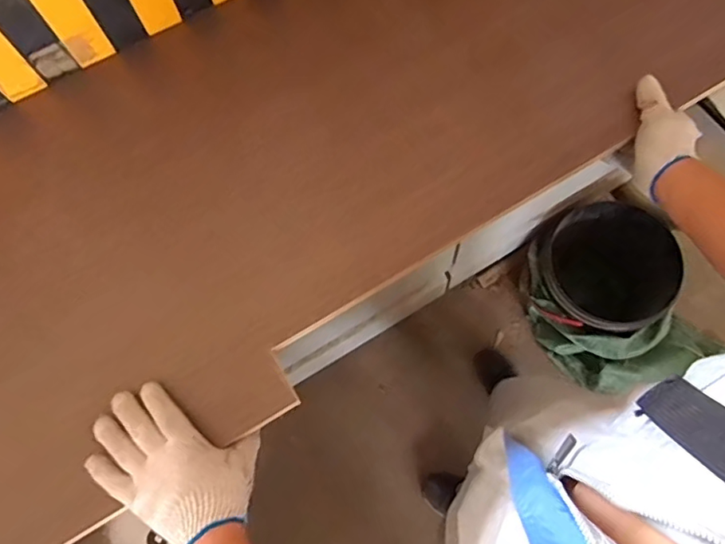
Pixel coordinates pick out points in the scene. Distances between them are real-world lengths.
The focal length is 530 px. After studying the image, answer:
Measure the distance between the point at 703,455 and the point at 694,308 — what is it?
1536 millimetres

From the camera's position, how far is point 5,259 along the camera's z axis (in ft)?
2.173

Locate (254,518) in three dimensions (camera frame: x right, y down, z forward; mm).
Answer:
(-289, 666, 1440)

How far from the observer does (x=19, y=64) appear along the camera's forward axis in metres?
0.692

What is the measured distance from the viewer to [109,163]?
692 millimetres

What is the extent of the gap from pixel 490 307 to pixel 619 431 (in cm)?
134.2

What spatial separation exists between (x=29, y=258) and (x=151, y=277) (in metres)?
0.155

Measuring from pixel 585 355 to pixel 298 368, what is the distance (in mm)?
843

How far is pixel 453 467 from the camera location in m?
1.493

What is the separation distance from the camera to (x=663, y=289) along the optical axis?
1496 mm

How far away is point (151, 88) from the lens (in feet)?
2.445

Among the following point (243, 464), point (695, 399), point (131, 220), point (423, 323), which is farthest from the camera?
point (423, 323)

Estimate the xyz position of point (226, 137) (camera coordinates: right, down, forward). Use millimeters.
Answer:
(-186, -183, 731)

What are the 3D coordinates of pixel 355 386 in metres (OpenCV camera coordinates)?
(-0.020, 0.337, 1.559)

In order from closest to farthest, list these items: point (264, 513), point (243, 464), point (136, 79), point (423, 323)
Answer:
1. point (243, 464)
2. point (136, 79)
3. point (264, 513)
4. point (423, 323)

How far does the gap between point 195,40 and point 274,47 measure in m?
0.113

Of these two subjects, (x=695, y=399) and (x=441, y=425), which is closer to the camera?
(x=695, y=399)

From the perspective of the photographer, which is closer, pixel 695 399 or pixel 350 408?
pixel 695 399

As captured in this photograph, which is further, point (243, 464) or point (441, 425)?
point (441, 425)

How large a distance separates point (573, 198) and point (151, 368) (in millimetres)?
1131

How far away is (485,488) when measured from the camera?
46.2cm

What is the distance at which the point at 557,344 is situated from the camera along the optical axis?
150.0cm

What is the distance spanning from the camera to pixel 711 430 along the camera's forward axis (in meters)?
0.267
